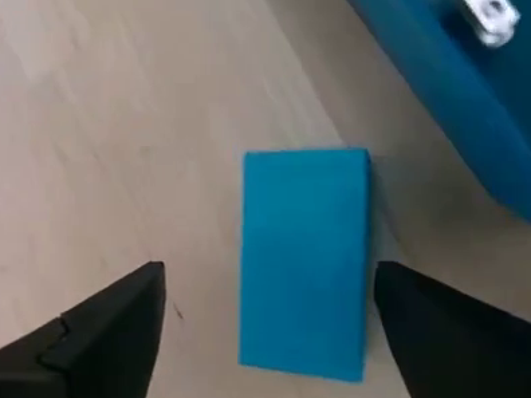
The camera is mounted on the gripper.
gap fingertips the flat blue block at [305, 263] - 0.4 in
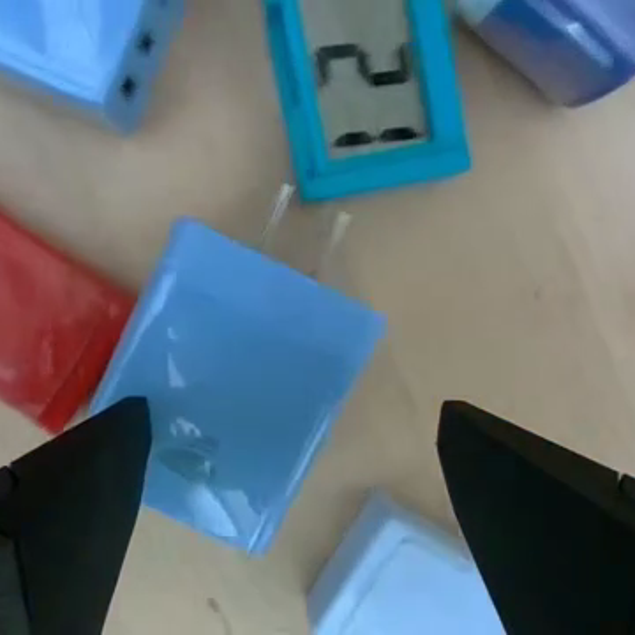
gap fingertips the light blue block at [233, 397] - 0.5 in
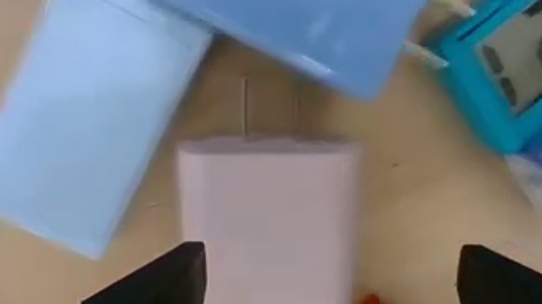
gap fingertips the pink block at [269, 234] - 0.9 in
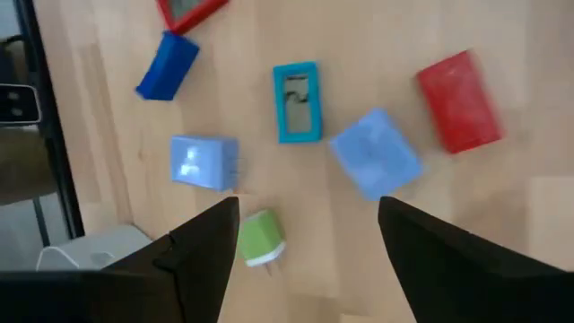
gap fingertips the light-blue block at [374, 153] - 4.4 in
